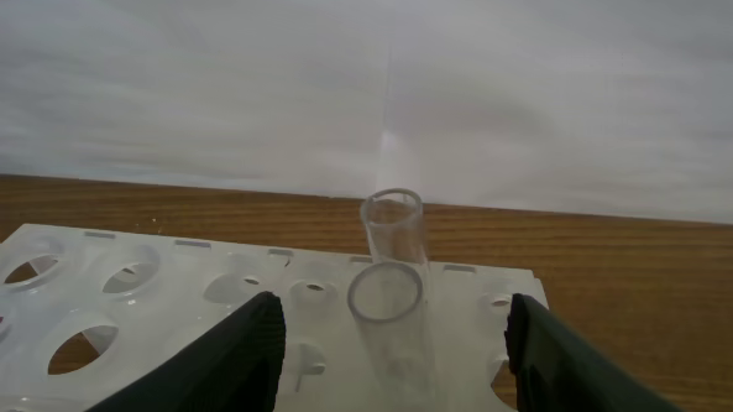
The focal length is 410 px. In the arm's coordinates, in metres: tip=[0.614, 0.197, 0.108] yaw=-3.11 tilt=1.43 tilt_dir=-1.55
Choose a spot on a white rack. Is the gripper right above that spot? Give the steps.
White rack: at (148, 276)
Where the gripper would land: (385, 395)
Gap right in the image ≈ -0.078 m
Gap up in the image ≈ 0.025 m
Image right, in the arm's axes = (cos(yaw), sin(yaw)) = (cos(-3.11), sin(-3.11)) = (-1.000, -0.032)
Image up, in the arm's axes = (-sin(yaw), cos(yaw)) = (0.032, -1.000)
Move = gap right * image right + gap up * image up = -0.078 * (-1.000, -0.032) + 0.025 * (0.032, -1.000) = (0.079, -0.023) m
New position = tip + move = (0.614, 0.197) + (0.079, -0.023) = (0.693, 0.174) m
Length of the move = sqrt(0.079^2 + (-0.023)^2) = 0.082 m
Lined up (within 0.02 m)? 0.082 >= 0.02, so no
